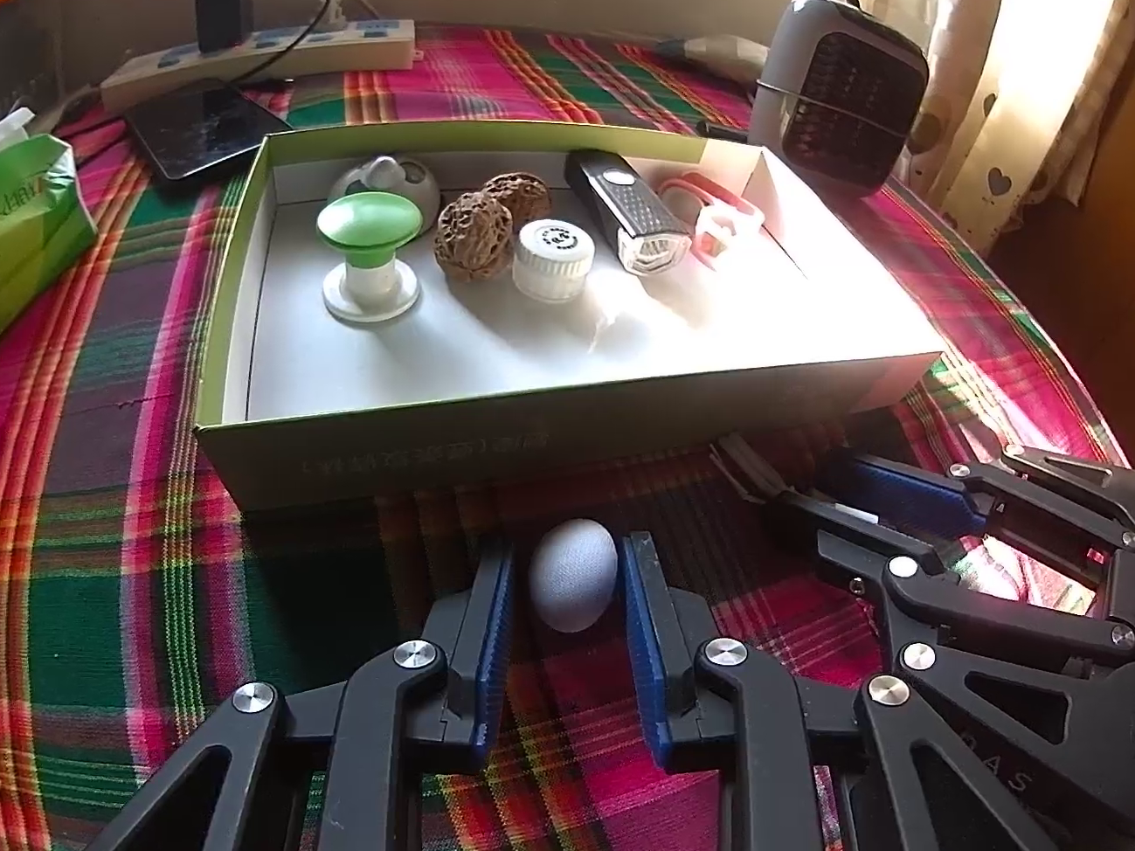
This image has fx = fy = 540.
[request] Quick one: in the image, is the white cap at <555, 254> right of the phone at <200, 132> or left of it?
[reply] Right
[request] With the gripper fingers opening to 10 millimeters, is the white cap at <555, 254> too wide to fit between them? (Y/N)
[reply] Y
